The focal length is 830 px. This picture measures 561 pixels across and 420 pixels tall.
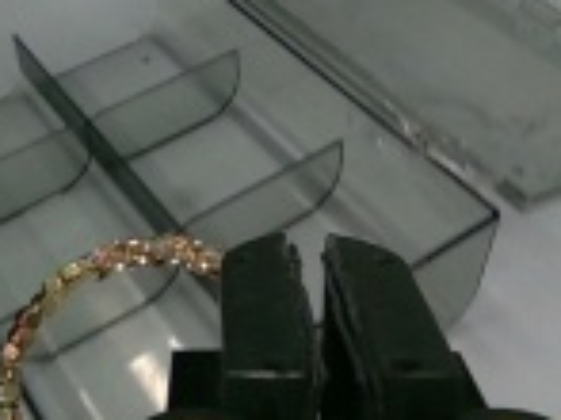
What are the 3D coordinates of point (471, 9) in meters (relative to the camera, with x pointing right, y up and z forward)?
(0.077, 0.081, 0.345)

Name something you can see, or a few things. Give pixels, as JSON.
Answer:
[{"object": "bracelet", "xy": [51, 368]}]

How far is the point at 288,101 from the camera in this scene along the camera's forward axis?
0.273m

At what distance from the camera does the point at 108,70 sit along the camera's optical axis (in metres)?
0.325

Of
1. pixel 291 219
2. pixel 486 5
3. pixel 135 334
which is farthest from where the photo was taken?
pixel 486 5

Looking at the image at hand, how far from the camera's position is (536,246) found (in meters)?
0.260

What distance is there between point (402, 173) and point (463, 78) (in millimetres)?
96

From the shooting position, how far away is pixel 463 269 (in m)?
0.216

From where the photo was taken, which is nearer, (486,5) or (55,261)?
(55,261)

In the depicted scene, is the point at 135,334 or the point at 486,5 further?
the point at 486,5

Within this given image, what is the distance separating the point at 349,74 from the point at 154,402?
0.368 ft

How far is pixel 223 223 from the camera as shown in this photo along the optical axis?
243 millimetres

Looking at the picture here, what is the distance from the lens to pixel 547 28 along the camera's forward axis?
334 millimetres

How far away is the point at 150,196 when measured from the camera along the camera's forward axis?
0.253 meters

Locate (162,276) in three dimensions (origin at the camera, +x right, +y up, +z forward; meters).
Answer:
(-0.036, -0.021, 0.252)

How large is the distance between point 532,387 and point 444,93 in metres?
0.124

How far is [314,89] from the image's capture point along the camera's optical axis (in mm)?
256

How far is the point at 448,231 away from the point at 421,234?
0.013 m
